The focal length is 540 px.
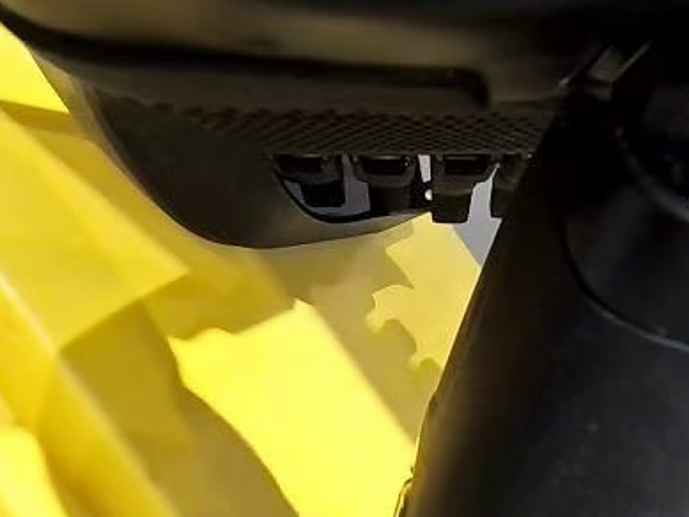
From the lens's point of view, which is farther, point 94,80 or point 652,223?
point 94,80

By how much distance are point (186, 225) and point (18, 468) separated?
0.189 ft

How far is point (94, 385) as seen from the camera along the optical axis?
98 mm

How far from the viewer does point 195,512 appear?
98 mm

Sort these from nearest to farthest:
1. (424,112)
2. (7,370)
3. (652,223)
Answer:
(652,223)
(424,112)
(7,370)

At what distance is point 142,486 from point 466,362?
62mm

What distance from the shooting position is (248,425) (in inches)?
4.71

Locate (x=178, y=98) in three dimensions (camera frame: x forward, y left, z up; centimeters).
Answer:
(6.7, 1.9, 1.9)

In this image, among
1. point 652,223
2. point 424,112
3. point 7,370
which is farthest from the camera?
point 7,370

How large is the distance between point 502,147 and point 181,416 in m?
0.077

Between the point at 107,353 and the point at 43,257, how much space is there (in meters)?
0.021

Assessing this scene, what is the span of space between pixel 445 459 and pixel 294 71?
0.048 metres

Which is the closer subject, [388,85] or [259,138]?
[388,85]

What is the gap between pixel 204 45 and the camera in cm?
5.8

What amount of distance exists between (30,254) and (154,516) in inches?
1.98

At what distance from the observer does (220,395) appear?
118 millimetres

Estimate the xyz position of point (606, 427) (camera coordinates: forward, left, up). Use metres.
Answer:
(0.051, -0.026, -0.017)

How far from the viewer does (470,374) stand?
0.061m

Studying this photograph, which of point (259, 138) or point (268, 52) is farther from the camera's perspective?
point (259, 138)

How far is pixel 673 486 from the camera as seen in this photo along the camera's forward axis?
0.170 feet

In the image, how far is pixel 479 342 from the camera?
0.196 feet

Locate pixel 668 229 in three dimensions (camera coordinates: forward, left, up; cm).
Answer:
(4.2, -2.7, 0.2)

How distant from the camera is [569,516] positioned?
5.9 cm
